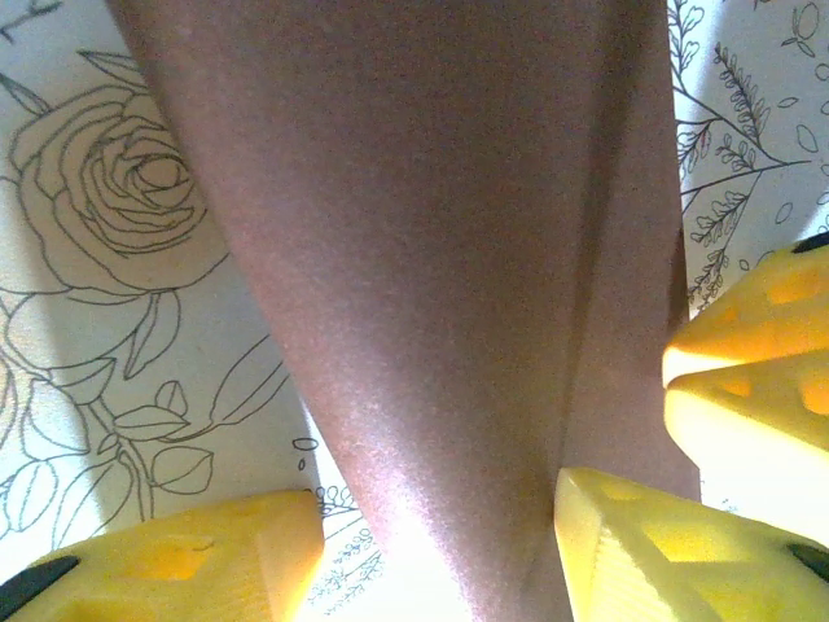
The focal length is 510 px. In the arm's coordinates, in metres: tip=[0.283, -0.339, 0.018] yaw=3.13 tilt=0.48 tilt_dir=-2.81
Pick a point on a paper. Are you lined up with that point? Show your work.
Paper: pixel (150, 404)
Where the gripper would land: (428, 496)
Offset right in the picture ≈ -0.042 m
Offset up in the picture ≈ 0.027 m
Picture right, in the arm's axes = (cos(yaw), sin(yaw)) = (cos(3.13), sin(3.13)) = (-1.000, 0.012)
Picture up, in the arm's axes = (-sin(yaw), cos(yaw)) = (-0.012, -1.000)
Move = offset right * picture right + offset up * picture up = -0.042 * (-1.000, 0.012) + 0.027 * (-0.012, -1.000) = (0.042, -0.028) m
Target = tip + move = (0.283, -0.339) + (0.042, -0.028) = (0.325, -0.367) m
Distance to move = sqrt(0.042^2 + (-0.028)^2) = 0.050 m
Lined up (within 0.02 m)? 0.050 >= 0.02, so no
